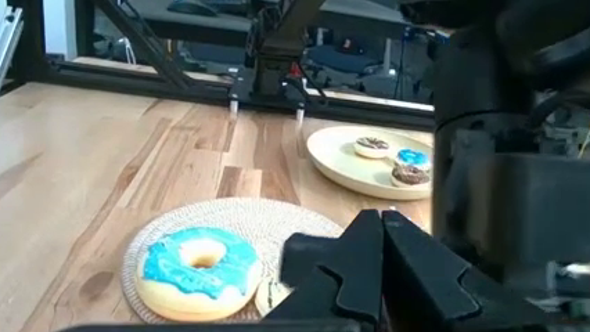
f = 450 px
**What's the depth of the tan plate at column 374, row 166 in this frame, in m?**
0.592 m

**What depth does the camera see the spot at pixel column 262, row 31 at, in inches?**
26.2 in

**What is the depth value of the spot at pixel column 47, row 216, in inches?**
16.4 in

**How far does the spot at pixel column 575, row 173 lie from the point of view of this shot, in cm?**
13.3 cm

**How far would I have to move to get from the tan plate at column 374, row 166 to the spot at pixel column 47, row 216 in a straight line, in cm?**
36.9 cm

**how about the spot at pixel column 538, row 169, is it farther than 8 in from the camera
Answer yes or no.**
no

